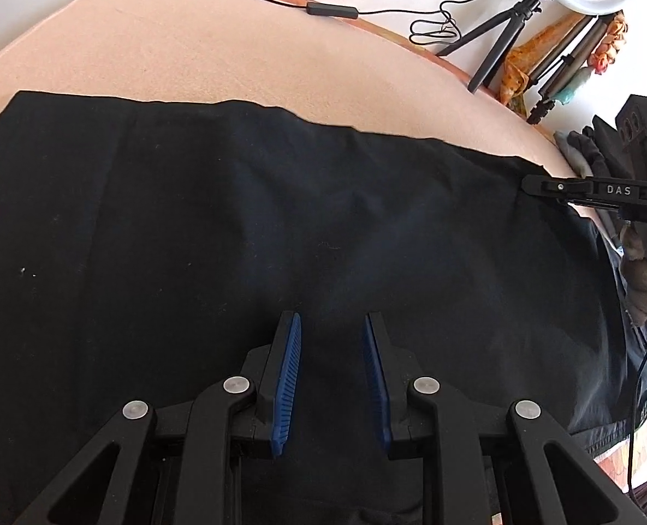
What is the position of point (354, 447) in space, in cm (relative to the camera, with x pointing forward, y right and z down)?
(11.9, 1.2, 7.4)

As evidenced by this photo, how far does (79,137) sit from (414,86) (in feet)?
1.096

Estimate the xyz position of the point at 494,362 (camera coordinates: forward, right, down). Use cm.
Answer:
(15.9, 9.1, 5.5)

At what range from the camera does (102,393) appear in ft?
0.301

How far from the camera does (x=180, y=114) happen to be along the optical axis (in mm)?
165

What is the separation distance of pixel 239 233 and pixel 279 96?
138 millimetres

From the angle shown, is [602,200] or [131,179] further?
[602,200]

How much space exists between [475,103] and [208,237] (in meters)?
0.434

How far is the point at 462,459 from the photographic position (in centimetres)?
5.3

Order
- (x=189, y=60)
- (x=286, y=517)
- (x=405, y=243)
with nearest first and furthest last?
1. (x=286, y=517)
2. (x=405, y=243)
3. (x=189, y=60)

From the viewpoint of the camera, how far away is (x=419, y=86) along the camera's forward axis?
0.339m

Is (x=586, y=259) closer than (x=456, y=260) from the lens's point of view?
No

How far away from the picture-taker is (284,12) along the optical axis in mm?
320

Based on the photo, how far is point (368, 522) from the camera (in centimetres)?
10.2

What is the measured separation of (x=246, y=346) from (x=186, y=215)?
0.206 ft

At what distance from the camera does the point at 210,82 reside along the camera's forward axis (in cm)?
20.6

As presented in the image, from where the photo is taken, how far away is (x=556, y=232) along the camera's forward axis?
239 mm

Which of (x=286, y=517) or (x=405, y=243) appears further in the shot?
(x=405, y=243)

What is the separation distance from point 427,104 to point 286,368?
0.333 meters

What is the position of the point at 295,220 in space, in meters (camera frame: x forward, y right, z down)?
(0.159, -0.013, -0.020)

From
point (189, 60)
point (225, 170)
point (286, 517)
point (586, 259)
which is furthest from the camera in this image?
point (586, 259)

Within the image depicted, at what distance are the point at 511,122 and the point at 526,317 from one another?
1.310 ft

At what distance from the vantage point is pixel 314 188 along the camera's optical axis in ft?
0.569
